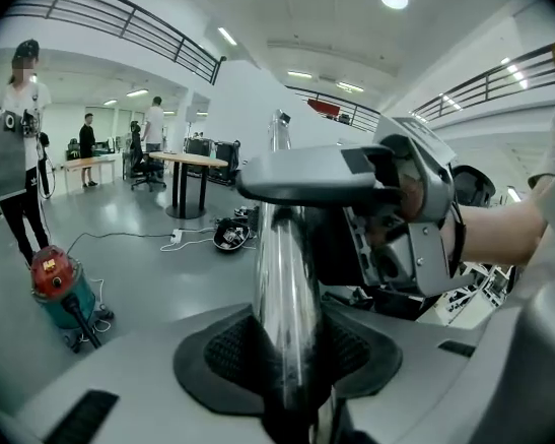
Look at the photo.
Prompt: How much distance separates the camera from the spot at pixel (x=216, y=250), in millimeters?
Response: The z-distance from the camera to the spot at pixel (x=216, y=250) is 1477 mm.

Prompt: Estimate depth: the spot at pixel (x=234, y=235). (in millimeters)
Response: The z-distance from the camera to the spot at pixel (x=234, y=235) is 1524 mm.

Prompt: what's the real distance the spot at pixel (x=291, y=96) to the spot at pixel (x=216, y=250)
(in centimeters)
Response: The direct distance between the spot at pixel (x=291, y=96) and the spot at pixel (x=216, y=250) works out to 422.5 cm.

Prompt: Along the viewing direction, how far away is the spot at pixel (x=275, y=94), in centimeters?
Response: In this image, the depth of the spot at pixel (x=275, y=94) is roughly 347.7 cm.

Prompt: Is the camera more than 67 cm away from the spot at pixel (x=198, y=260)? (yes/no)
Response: Yes.

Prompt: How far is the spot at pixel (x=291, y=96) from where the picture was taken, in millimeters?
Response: The estimated depth of the spot at pixel (x=291, y=96) from the camera is 3431 mm.

